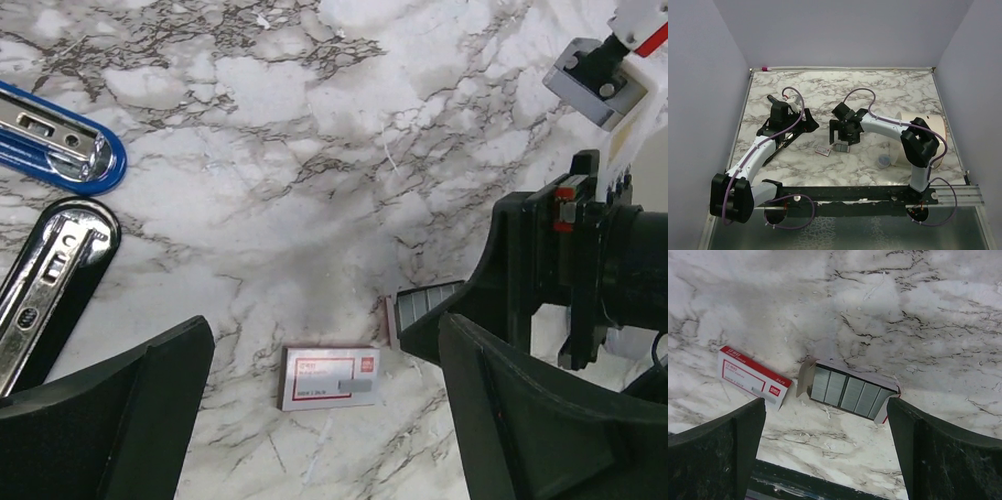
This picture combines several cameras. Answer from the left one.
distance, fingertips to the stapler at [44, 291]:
0.14 metres.
